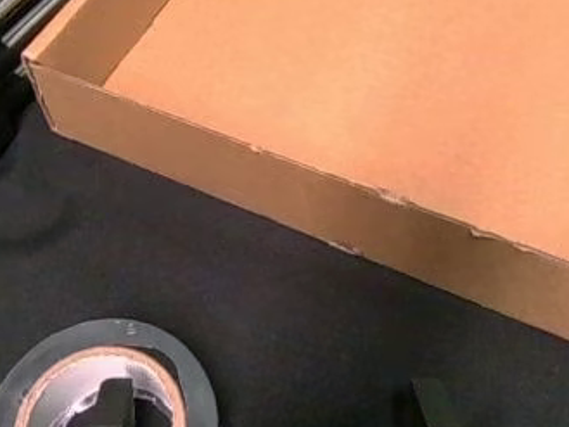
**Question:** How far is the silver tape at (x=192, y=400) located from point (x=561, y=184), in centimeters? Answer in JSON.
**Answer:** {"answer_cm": 14.6}

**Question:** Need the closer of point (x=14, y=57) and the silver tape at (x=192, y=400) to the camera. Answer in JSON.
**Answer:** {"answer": "silver tape at (x=192, y=400)"}

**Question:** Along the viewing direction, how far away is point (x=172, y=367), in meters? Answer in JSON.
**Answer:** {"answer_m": 0.191}

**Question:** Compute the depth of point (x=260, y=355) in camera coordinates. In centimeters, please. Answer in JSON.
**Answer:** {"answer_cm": 20.6}

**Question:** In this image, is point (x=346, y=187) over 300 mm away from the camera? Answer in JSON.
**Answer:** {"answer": false}

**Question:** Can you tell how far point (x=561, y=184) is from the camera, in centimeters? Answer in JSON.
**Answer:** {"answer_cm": 24.0}

